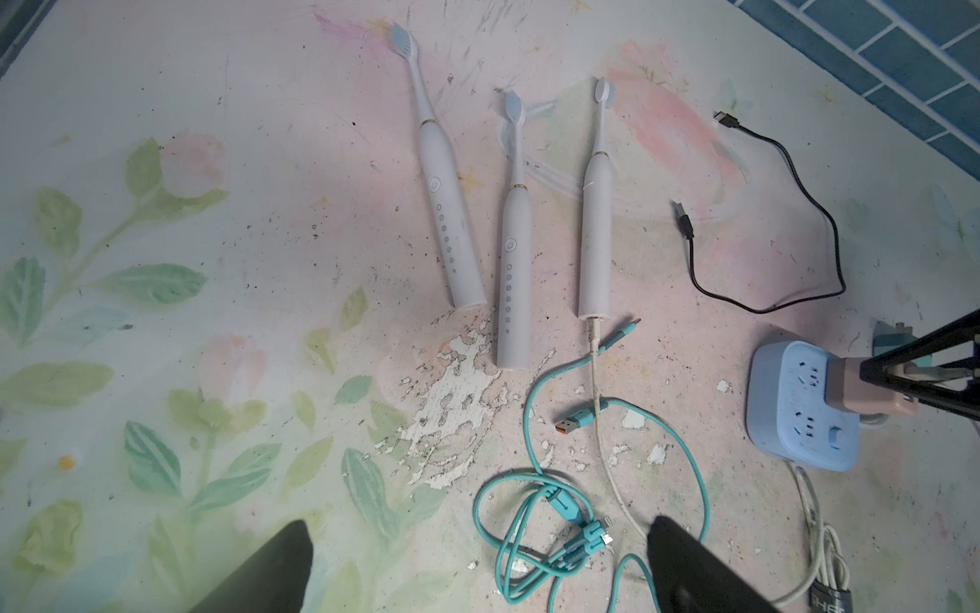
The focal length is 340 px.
A card covers exactly one half of the image, right or left. Which half must it be if the blue power strip is hidden?
1) left
2) right
2) right
Should the gripper head right in the camera's view if it wants to get sideways closer to the blue power strip?
1) yes
2) no
1) yes
